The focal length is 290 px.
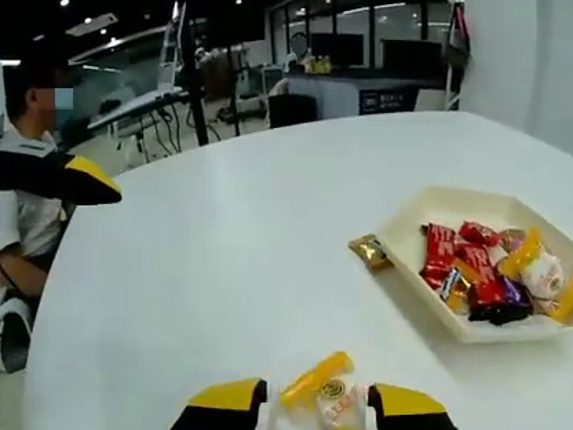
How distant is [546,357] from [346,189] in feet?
0.995

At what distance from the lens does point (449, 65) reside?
1986mm

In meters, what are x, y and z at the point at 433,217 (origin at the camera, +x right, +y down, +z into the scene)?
(0.158, -0.001, 0.288)

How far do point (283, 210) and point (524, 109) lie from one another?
2.388 m

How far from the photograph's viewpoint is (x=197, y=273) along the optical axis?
262 mm

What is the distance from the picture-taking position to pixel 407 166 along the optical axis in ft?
1.440

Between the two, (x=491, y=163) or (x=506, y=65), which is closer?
(x=491, y=163)

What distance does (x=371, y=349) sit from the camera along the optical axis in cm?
17.5

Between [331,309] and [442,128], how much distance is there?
2.119 ft

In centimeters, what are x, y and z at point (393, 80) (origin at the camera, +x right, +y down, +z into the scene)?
(80.8, -109.2, 202.7)

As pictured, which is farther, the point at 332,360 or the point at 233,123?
the point at 233,123

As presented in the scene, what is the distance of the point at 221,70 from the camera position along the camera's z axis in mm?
3971

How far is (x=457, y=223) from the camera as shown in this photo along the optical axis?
0.280 m

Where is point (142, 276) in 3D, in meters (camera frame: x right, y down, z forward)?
(-0.148, 0.058, 0.266)

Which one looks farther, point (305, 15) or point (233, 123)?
point (305, 15)

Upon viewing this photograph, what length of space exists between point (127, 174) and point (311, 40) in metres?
2.531

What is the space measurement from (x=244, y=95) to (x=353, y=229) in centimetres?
475.1

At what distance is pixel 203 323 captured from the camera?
0.210 m

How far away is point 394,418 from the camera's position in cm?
6.6

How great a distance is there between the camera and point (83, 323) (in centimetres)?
21.5

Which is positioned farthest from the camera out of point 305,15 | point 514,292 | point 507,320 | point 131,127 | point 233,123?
point 305,15

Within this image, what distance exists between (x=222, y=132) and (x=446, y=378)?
3861 mm

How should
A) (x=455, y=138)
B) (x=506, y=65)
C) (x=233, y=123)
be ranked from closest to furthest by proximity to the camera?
(x=455, y=138) < (x=506, y=65) < (x=233, y=123)
